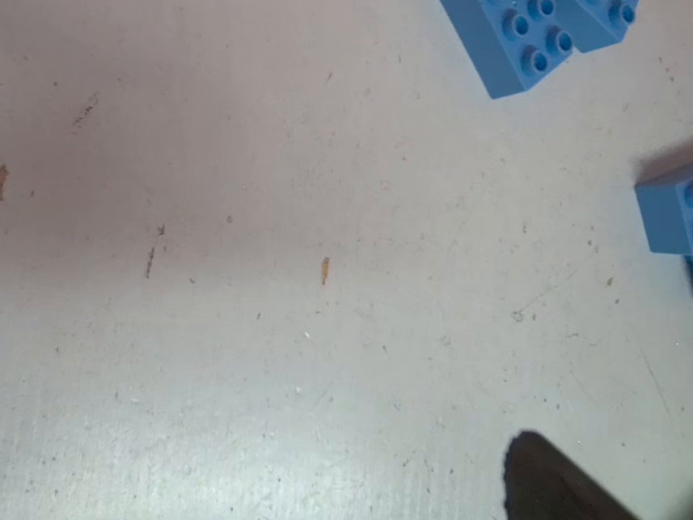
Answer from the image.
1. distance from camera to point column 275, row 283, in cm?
20.9 cm
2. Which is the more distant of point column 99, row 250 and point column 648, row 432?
point column 648, row 432
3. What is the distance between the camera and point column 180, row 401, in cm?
19.4 cm
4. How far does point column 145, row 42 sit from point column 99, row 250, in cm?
7.1 cm
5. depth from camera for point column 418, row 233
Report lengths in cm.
23.9 cm
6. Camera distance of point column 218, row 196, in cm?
19.5 cm
